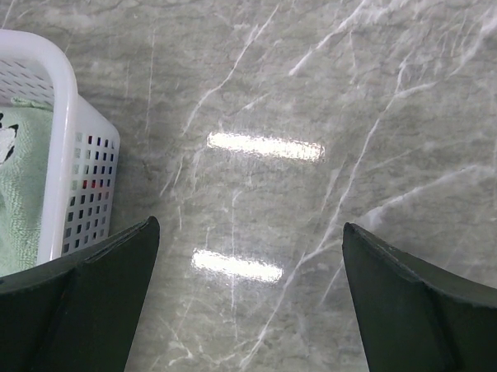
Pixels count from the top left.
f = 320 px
> What is the separation between the fingertips and the towel at (25, 120) in m? Return JSON.
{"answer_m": 0.195}
